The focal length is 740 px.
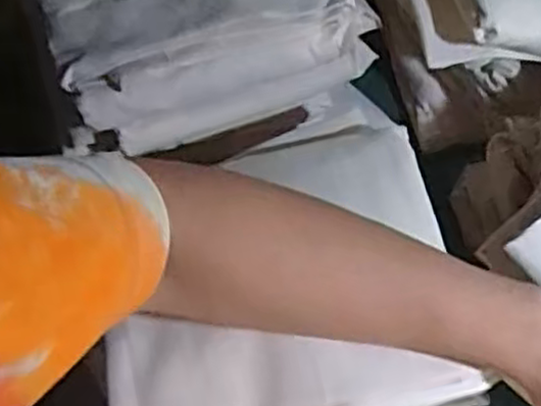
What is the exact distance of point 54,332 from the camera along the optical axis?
33.4 centimetres

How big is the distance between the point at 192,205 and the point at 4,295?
100mm

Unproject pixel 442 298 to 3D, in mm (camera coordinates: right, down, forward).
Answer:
(95, 53, 400)

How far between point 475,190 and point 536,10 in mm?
157

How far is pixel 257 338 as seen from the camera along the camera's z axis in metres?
0.446

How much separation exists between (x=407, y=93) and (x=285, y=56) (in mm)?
219

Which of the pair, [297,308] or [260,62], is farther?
[260,62]

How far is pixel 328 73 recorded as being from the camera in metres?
0.616

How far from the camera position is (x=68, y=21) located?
0.581 m

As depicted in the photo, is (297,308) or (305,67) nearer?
(297,308)

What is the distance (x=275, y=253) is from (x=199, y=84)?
0.221 metres

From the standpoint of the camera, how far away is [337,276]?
0.392 m

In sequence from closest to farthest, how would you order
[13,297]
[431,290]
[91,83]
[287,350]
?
[13,297]
[431,290]
[287,350]
[91,83]

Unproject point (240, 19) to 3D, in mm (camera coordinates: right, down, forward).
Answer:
(-19, -131, 560)

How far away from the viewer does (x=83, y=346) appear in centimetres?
35.2

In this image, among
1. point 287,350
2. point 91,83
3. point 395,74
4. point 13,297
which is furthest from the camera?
point 395,74

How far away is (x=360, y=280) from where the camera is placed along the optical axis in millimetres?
394

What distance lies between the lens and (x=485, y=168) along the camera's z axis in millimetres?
632

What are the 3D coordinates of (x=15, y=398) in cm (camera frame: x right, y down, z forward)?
(-11.3, 8.8, 34.2)

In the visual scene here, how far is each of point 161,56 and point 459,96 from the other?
30.7cm

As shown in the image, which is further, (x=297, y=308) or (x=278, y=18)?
(x=278, y=18)

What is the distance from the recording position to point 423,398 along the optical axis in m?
0.433

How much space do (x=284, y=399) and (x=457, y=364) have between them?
10.6 centimetres
